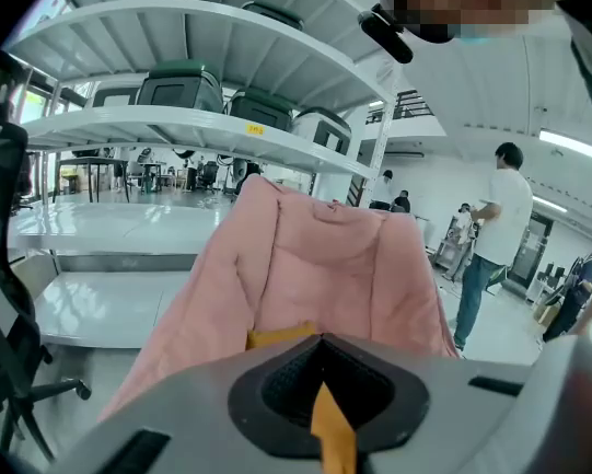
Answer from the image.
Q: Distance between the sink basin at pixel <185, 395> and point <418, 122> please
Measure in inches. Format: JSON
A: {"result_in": null}
Q: Give a pixel on a chair, and its distance along the optical axis in inches. Format: JSON
A: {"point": [315, 264], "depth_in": 20.7}
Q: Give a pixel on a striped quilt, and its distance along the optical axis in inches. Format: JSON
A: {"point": null, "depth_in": null}
